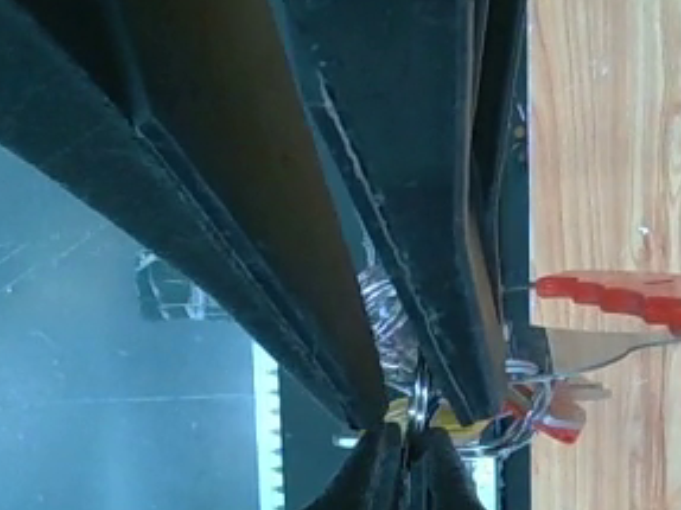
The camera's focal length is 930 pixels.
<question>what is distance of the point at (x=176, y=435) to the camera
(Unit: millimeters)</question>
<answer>516 mm</answer>
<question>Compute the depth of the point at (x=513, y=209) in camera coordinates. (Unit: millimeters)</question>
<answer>469 mm</answer>
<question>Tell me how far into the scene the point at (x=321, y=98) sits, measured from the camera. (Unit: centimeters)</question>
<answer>8.9 cm</answer>
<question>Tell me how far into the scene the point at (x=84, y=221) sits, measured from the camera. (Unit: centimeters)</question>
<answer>52.5 cm</answer>
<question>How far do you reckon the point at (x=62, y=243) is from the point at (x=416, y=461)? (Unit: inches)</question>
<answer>17.2 in</answer>
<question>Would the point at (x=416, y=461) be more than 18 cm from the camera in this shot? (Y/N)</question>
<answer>N</answer>
